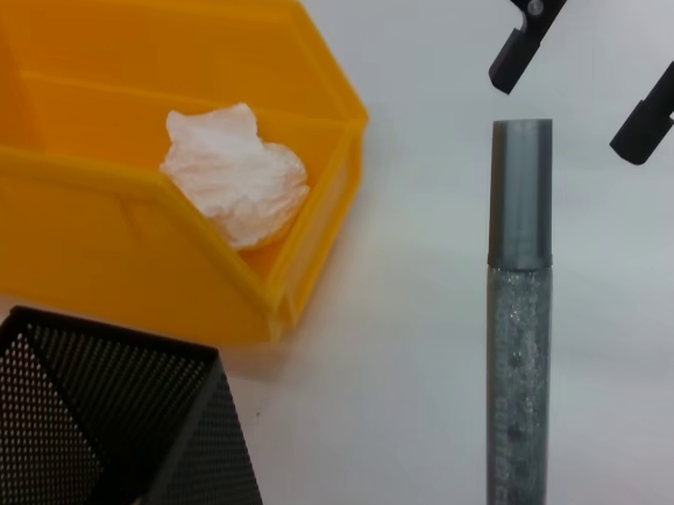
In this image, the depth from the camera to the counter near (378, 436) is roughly 31.3 centimeters.
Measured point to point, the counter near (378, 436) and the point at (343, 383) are 3.2 centimeters apart.
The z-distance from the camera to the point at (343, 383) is 33.4 centimeters.
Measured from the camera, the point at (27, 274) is 34.4 centimeters away.
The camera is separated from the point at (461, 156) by 44.6 centimeters.
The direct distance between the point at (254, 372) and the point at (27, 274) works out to 12.0 centimeters.
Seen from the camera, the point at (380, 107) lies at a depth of 48.8 centimeters.
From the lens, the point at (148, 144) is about 42.3 centimeters away.
